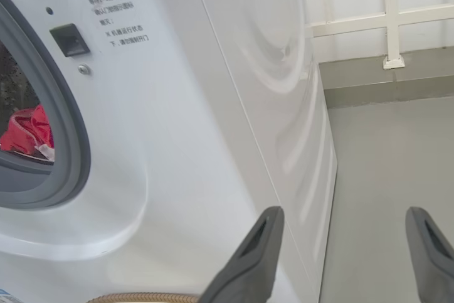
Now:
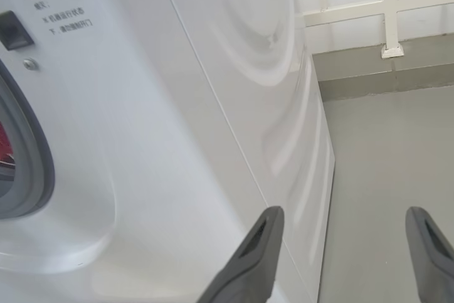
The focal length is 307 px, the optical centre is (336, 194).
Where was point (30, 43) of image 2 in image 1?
[86, 51]
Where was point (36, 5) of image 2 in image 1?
[102, 22]
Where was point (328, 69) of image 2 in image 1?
[333, 78]
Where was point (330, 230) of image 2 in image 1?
[332, 230]
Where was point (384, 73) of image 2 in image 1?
[386, 83]
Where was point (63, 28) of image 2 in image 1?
[122, 41]
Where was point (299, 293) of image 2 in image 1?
[304, 285]
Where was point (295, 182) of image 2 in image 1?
[303, 183]
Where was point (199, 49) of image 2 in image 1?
[229, 61]
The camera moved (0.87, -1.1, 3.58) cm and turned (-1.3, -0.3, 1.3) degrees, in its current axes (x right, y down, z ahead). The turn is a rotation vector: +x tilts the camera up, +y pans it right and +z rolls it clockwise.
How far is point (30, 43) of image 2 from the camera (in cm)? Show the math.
Same point in image 1: (86, 51)
Lens distortion: too large to triangulate
Depth: about 19.5 cm
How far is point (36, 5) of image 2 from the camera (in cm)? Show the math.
Same point in image 1: (102, 22)
Lens distortion: too large to triangulate
Depth: about 16.2 cm
